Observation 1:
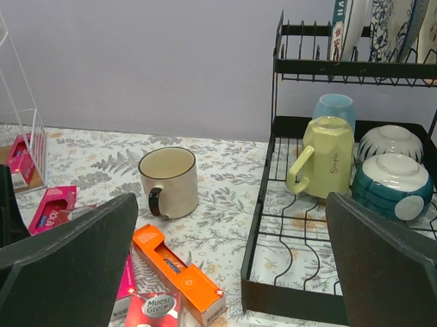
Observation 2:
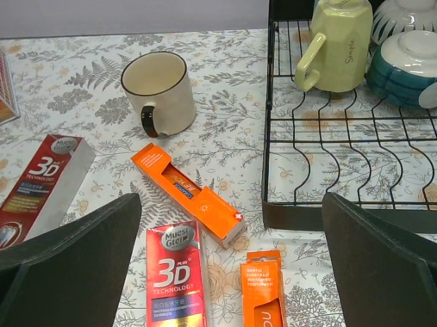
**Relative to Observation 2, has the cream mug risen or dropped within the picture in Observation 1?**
dropped

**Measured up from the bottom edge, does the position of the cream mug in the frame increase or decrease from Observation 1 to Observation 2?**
increase

